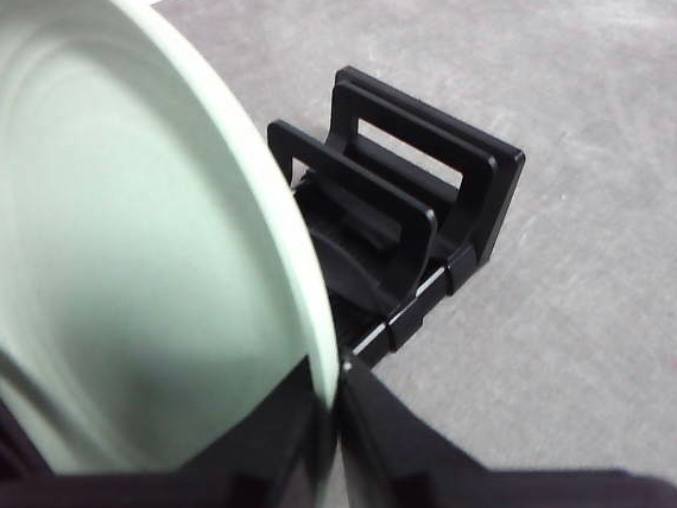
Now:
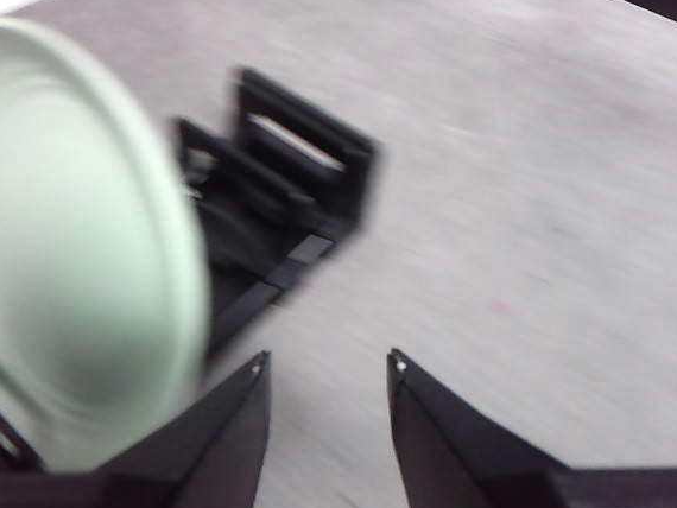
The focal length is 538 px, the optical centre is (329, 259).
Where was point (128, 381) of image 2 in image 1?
hidden
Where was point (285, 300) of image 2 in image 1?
[400, 346]
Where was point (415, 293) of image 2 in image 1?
[563, 341]
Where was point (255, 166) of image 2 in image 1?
[374, 180]
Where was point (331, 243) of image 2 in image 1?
[452, 275]
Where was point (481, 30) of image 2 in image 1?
[596, 39]
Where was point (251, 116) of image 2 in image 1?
[354, 125]
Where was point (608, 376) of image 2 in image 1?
out of view
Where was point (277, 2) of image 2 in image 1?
[364, 15]
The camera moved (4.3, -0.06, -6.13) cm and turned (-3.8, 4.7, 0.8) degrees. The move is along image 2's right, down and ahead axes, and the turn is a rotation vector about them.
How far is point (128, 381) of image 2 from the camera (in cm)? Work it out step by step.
Same point in image 1: hidden, so can't triangulate
Estimated depth: about 23.9 cm
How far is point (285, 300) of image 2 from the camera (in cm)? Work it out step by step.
Same point in image 1: (400, 346)
Lens distortion: small
Corrected for the turn = (400, 346) rotated by (3.8, -4.7, -0.8) degrees = (356, 309)
Shift in x = 356 - 285 = 71 px
Pixels from centre = 356 - 329 = 27 px
Depth = (focal length * move right - pixels from centre * move ahead) / shift = (538 * 4.3 - 27 * (-6.13)) / 71 = (2313.4 - (-165.51)) / 71 = 2478.91 / 71 = 34.9 cm
